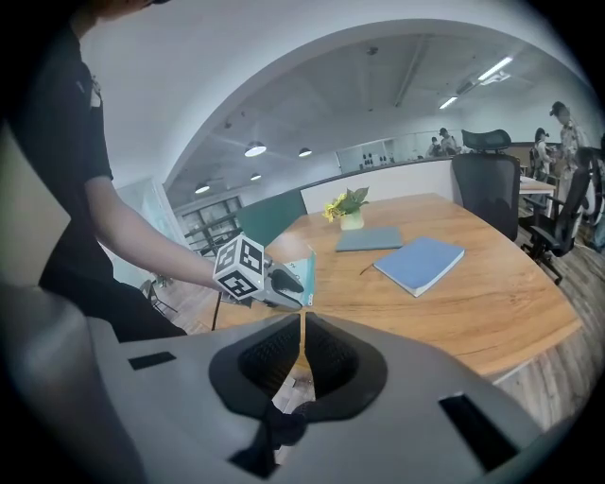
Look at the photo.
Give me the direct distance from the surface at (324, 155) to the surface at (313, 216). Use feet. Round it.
17

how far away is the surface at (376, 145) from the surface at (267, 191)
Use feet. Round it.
15

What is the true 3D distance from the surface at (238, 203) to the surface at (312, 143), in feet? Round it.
11

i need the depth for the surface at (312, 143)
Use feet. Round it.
15

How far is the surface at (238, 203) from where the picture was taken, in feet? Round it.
16

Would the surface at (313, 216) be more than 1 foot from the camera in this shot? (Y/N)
Y

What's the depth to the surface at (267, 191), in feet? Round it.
17

